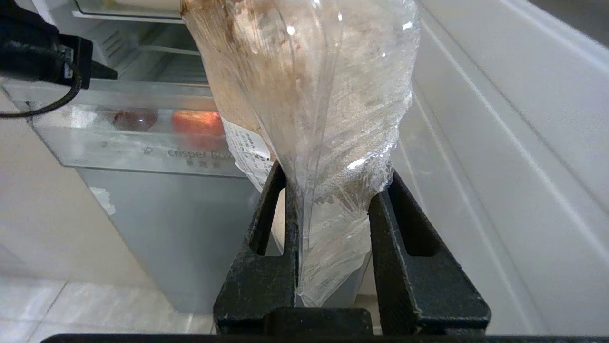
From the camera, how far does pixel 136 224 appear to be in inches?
29.15

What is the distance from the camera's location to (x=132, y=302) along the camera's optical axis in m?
1.139

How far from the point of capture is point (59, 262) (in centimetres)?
106.9

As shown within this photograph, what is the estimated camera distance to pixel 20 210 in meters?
0.861

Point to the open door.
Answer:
(499, 119)

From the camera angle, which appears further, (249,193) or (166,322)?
(166,322)

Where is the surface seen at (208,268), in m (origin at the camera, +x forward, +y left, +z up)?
(0.878, 0.281, -0.276)

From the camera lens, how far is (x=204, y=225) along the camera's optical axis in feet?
2.385

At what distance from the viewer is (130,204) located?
0.688 meters

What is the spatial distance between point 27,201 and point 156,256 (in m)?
0.382

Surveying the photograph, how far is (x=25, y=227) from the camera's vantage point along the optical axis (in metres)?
0.923

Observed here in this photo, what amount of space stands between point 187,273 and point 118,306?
459mm

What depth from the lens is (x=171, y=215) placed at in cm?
70.6

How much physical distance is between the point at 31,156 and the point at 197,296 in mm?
609

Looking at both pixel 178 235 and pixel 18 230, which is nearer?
pixel 178 235

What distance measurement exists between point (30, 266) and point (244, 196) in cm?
101.2

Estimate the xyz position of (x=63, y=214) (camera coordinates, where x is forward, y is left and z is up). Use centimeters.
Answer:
(87.0, 69.5, -11.9)

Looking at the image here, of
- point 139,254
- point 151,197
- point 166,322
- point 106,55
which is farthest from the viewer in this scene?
point 166,322
